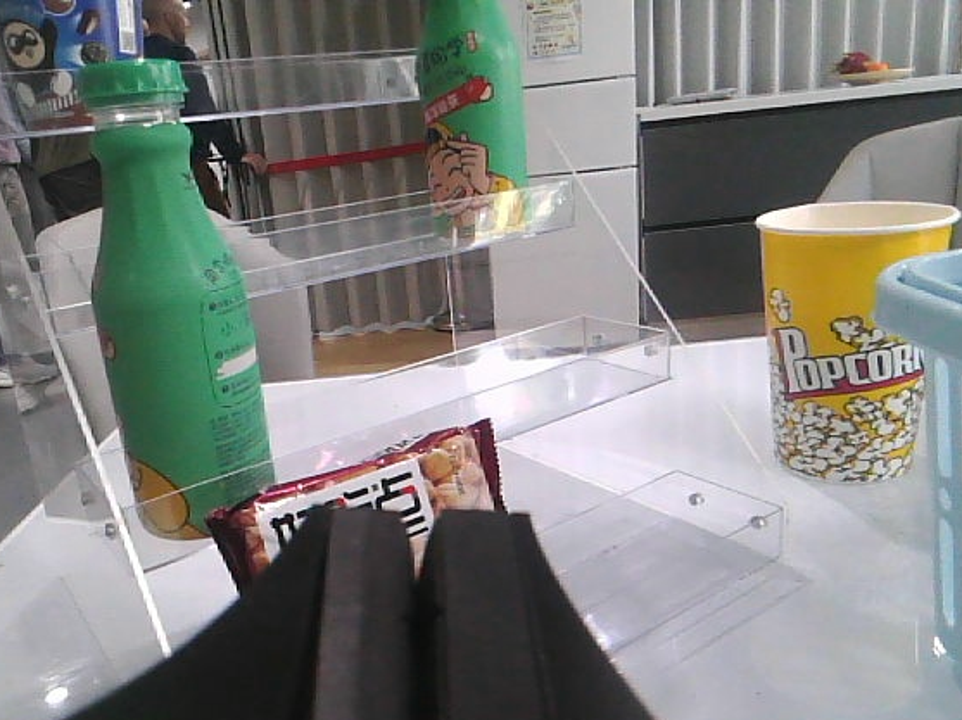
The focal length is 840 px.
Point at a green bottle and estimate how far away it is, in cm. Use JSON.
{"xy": [175, 330], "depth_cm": 35.3}
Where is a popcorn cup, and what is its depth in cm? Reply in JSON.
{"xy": [843, 337], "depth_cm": 53.7}
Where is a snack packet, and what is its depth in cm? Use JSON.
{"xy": [368, 491], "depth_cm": 36.9}
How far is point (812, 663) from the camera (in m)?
0.41
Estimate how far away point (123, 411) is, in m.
0.37
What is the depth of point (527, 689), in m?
0.08
